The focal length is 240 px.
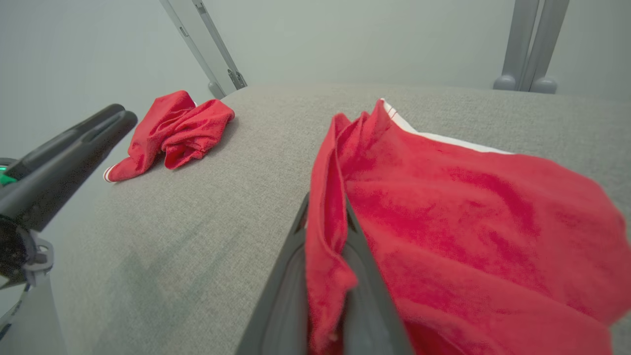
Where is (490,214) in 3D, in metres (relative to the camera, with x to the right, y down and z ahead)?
(0.095, 0.020, 0.132)

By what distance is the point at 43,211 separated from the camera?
122mm

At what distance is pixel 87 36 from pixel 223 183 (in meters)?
0.810

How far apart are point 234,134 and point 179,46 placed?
760 millimetres

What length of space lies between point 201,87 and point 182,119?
73.3cm

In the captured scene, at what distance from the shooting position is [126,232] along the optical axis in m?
0.296

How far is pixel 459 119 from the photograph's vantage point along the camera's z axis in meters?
0.246

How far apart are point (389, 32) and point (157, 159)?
557 millimetres

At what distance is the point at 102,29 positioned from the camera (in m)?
0.705

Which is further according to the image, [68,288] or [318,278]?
[68,288]

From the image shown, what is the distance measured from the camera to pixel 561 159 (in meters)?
0.180

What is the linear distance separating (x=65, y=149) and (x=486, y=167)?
0.820 ft

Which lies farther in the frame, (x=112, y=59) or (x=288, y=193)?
(x=112, y=59)

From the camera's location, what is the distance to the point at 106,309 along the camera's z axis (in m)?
0.233

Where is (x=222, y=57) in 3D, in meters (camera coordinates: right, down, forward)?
(-0.394, -0.501, 1.008)

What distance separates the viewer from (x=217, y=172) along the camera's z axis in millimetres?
309

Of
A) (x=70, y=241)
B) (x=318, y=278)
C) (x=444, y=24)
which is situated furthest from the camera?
(x=444, y=24)

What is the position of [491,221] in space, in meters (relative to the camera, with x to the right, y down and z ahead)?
(0.095, 0.024, 0.130)

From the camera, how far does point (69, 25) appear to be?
64.7 cm

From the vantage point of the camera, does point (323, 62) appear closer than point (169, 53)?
Yes

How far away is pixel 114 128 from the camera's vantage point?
14.5 centimetres

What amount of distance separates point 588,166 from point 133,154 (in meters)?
0.529

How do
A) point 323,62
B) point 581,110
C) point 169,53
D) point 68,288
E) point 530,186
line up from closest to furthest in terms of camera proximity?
point 530,186
point 581,110
point 68,288
point 323,62
point 169,53
